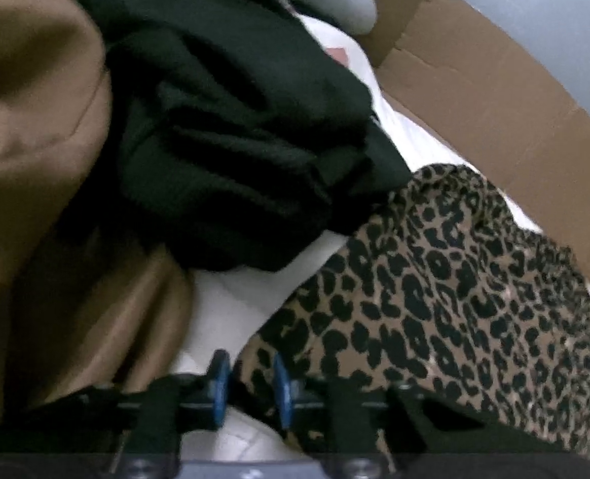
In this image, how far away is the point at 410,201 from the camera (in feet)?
1.001

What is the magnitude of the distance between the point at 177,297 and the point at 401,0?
62.1 centimetres

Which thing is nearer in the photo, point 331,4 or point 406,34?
point 331,4

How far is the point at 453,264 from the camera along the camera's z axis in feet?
0.940

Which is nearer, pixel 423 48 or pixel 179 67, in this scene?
pixel 179 67

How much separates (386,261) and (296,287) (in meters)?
0.078

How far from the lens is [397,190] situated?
0.270 m

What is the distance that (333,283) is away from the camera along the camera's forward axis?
0.691 ft

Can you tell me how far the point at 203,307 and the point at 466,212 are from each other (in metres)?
0.277

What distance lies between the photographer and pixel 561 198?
19.01 inches

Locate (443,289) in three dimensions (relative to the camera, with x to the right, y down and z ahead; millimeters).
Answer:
(114, 36, 269)

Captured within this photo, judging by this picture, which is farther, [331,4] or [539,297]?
[331,4]

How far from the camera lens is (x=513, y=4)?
1.497 feet

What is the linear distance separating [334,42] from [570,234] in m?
0.459

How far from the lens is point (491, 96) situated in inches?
20.24

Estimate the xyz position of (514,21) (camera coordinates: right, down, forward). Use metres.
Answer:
(0.374, -0.366, 0.467)

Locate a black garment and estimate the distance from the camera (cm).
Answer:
(235, 137), 13.3 cm

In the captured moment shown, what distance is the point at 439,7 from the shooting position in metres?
0.505
